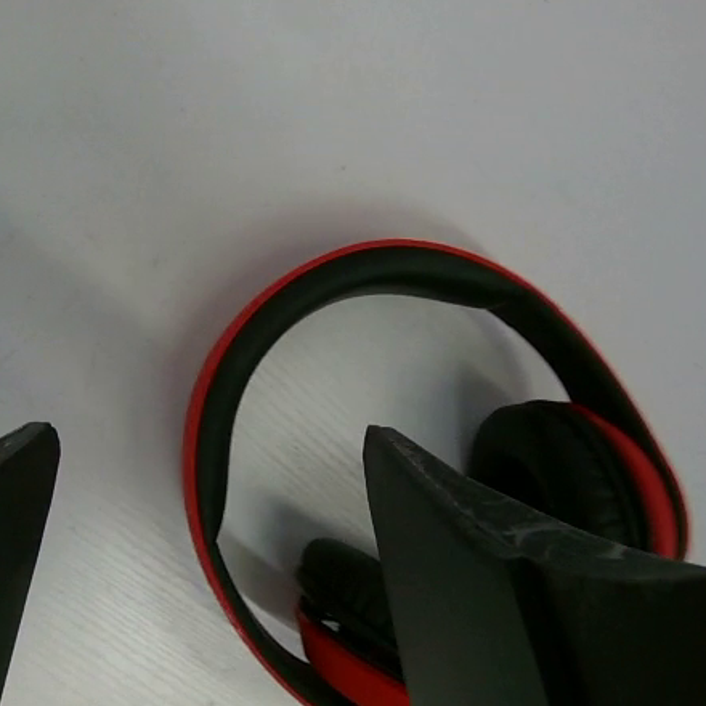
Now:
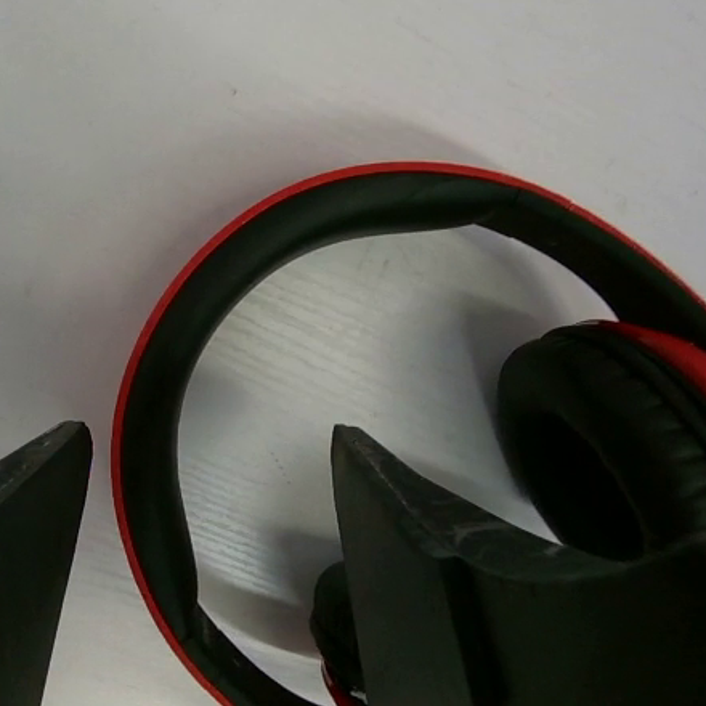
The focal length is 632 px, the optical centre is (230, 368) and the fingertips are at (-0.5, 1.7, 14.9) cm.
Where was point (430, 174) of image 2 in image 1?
[465, 259]
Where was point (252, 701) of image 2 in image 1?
[248, 626]
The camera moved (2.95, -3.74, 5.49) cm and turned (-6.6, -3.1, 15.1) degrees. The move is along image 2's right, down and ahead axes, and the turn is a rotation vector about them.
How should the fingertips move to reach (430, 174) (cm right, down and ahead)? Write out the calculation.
Match in image 1: (465, 259)
Lens distortion: small
Without the rotation = (465, 259) rotated by (6.6, 3.1, -15.1) degrees = (464, 114)
Disparity in y = 114 − 174 = -60 px
Pixels from centre = 114 − 368 = -254 px
Depth = (focal length × move down − pixels from centre × move ahead) / disparity = (632 × (-3.74) − (-254) × 5.49) / (-60) = (-2363.68 − (-1394.46)) / (-60) = -969.22 / (-60) = 16.2 cm
Right of the camera = (x − centre x) × depth / focal length = (430 − 230) × 16.2 / 632 = 5.1 cm
Down from the camera = (y − centre y) × depth / focal length = (174 − 368) × 16.2 / 632 = -5.0 cm
Offset = (right, down, depth) − fingertips = (5.1, -5.0, 16.2) − (-0.5, 1.7, 14.9) = (5.6, -6.7, 1.3) cm
Between the fingers? no
